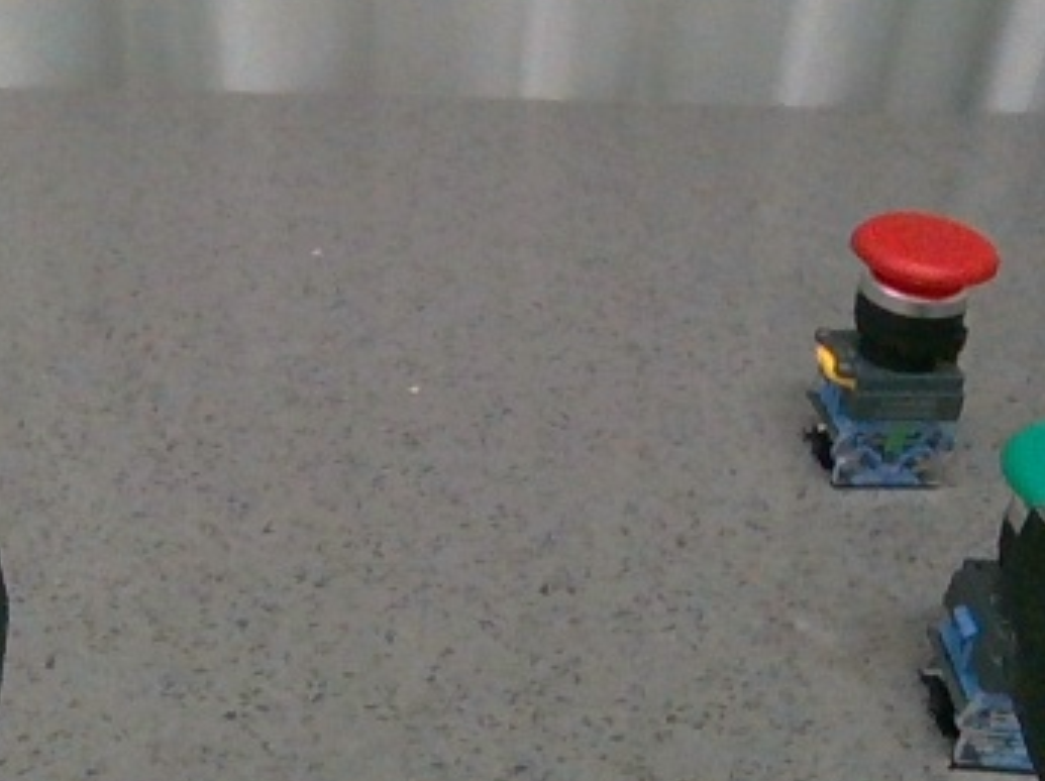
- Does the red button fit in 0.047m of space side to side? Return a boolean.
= true
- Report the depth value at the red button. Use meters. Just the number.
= 0.326
